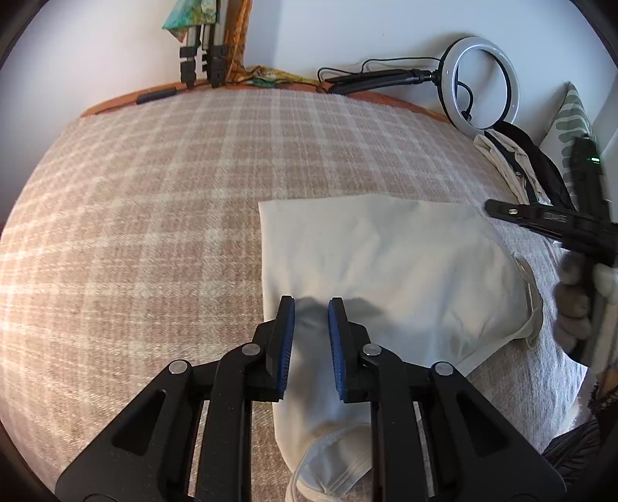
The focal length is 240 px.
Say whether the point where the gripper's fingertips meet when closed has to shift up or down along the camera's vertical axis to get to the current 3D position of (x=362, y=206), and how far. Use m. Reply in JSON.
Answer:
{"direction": "up", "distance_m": 0.064}

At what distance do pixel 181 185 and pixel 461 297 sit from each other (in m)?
0.24

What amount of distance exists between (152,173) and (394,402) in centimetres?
23.2

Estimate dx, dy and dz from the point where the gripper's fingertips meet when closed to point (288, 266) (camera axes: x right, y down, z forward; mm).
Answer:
(-13, -21, 12)

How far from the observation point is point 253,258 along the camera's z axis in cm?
15.0

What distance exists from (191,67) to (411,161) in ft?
1.14

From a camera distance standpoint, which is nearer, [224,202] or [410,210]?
[224,202]

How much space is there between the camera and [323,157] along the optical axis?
220 mm

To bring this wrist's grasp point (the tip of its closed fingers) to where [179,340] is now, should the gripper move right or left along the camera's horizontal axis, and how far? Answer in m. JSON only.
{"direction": "left", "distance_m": 0.073}

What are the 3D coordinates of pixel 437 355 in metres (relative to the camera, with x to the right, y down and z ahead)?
(0.084, 0.073, 0.128)

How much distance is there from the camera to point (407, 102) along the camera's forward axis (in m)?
0.41

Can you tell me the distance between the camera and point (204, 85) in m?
0.29

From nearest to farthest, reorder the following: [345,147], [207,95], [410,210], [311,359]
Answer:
[311,359] → [410,210] → [345,147] → [207,95]

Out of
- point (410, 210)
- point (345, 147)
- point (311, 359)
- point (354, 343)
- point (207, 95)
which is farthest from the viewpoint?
point (207, 95)

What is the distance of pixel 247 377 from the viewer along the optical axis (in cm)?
6.6

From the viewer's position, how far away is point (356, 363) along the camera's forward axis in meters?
0.07

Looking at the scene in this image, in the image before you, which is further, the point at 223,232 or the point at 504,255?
the point at 504,255

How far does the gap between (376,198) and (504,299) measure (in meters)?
0.16

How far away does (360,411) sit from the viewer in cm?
10.5

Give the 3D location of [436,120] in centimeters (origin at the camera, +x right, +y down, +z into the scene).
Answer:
(26.5, -25.8, 39.5)

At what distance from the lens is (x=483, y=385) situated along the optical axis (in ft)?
0.40

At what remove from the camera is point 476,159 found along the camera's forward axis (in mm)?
328

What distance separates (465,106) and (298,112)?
413mm

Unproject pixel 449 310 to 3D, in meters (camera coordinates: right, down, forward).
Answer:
(0.102, 0.048, 0.147)

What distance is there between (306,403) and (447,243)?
0.17 metres

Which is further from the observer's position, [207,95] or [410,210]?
[207,95]

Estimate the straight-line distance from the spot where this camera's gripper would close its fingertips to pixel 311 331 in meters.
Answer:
0.01
